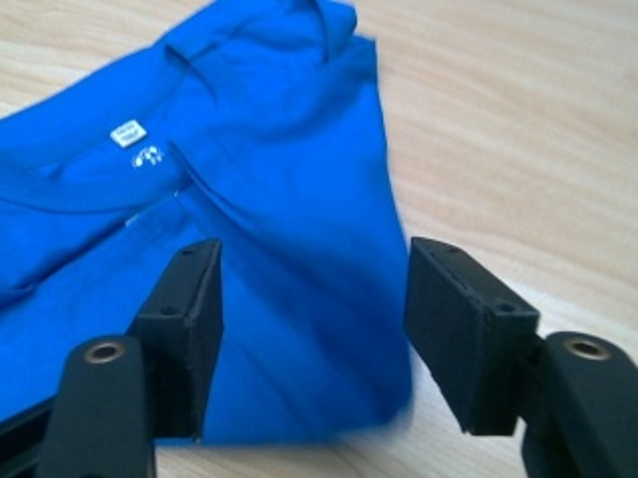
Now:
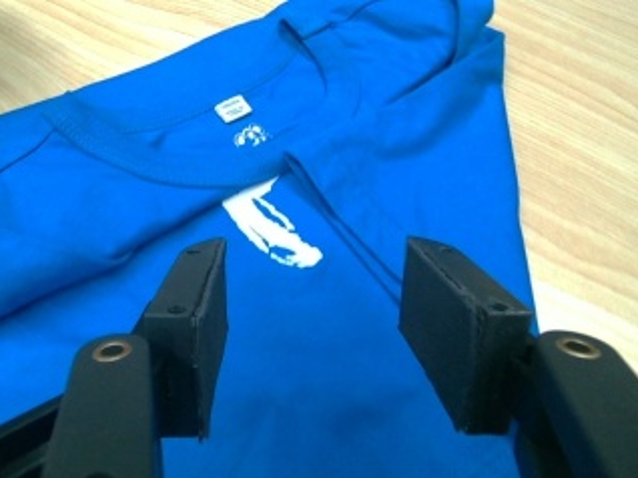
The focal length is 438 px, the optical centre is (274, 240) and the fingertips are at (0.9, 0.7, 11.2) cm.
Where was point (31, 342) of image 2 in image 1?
out of view
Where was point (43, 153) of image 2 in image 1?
out of view
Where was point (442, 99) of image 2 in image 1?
[317, 97]
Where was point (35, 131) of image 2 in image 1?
out of view
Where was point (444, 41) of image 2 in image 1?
[317, 49]
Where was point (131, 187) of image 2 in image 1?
[30, 220]
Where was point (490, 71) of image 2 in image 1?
[364, 71]
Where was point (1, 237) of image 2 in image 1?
out of view
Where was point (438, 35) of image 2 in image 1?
[311, 45]
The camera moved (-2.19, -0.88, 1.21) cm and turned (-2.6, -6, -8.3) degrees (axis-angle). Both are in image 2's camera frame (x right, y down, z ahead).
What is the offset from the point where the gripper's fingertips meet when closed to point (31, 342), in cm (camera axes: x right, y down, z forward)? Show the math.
Same point in image 1: out of view, so can't triangulate
Depth by eye ≈ 16.1 cm
Right of the camera = (x - centre x) * depth / focal length = (31 - 274) * 16.1 / 438 = -8.9 cm
Down from the camera = (y - centre y) * depth / focal length = (342 - 240) * 16.1 / 438 = 3.7 cm
From the fingertips = (right, down, depth) - fingertips = (-8.9, 3.7, 16.1) - (0.9, 0.7, 11.2) = (-9.8, 3.0, 4.9) cm
Would closing now pinch that exact spot? no
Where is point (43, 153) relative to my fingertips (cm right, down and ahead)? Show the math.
Same point in image 1: out of view, so can't triangulate
Depth by eye ≈ 18.3 cm
Right of the camera = (x - centre x) * depth / focal length = (43 - 274) * 18.3 / 438 = -9.7 cm
Down from the camera = (y - centre y) * depth / focal length = (153 - 240) * 18.3 / 438 = -3.6 cm
From the fingertips = (right, down, depth) - fingertips = (-9.7, -3.6, 18.3) - (0.9, 0.7, 11.2) = (-10.6, -4.3, 7.1) cm
Would closing now pinch that exact spot? no
